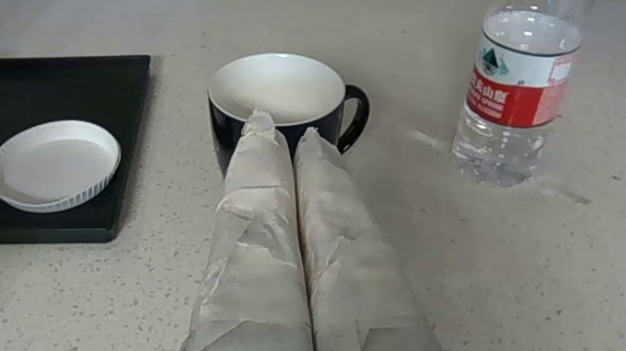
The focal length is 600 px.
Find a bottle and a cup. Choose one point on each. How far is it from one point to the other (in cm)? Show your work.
Bottle: at (523, 45), depth ≈ 38.4 cm
Cup: at (278, 92), depth ≈ 45.3 cm
Gap in the image plane ≈ 15.6 cm
Depth gap = 45.3 - 38.4 = 6.9 cm
Straight-line distance = sqrt(gap in the image plane^2 + depth gap^2) = sqrt(15.6^2 + 6.9^2) = 17.1 cm
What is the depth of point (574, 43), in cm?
38.1
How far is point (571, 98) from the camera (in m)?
0.532
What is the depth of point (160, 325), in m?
0.367
